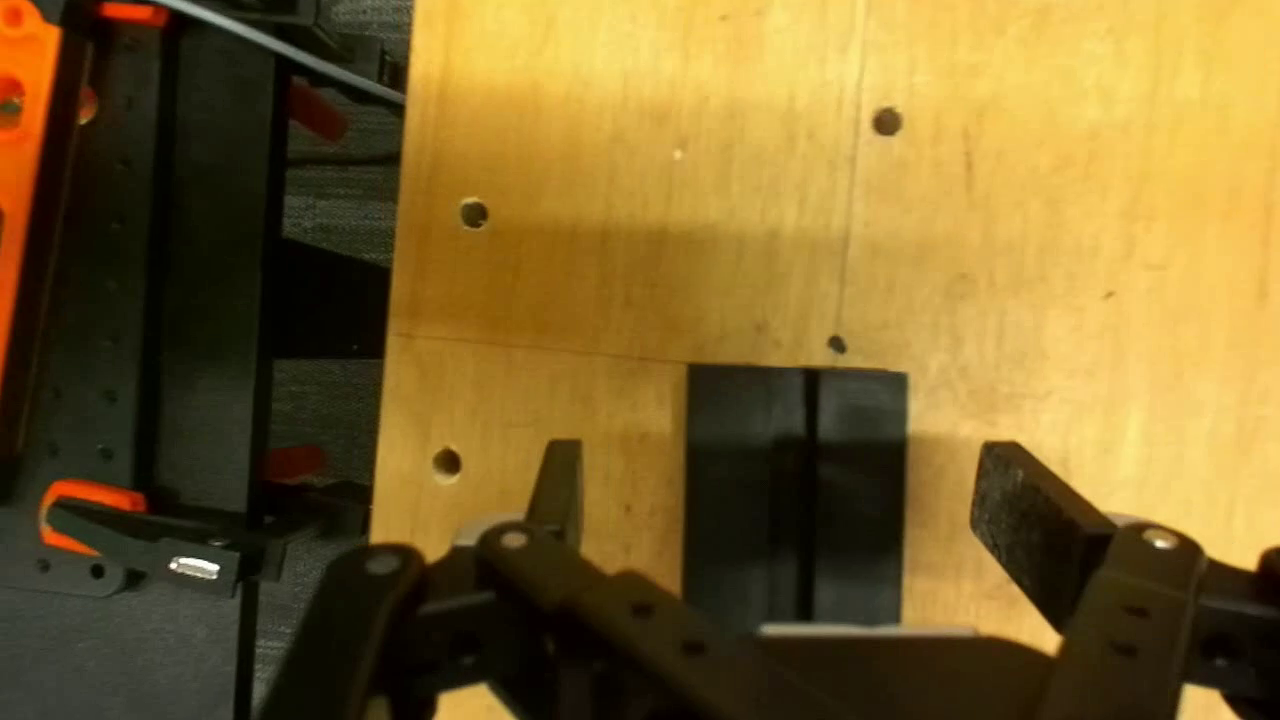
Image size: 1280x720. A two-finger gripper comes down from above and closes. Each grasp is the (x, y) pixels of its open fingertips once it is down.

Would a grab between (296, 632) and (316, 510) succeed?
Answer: No

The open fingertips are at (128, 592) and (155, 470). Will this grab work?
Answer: Yes

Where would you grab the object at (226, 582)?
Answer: [[142, 461], [160, 615]]

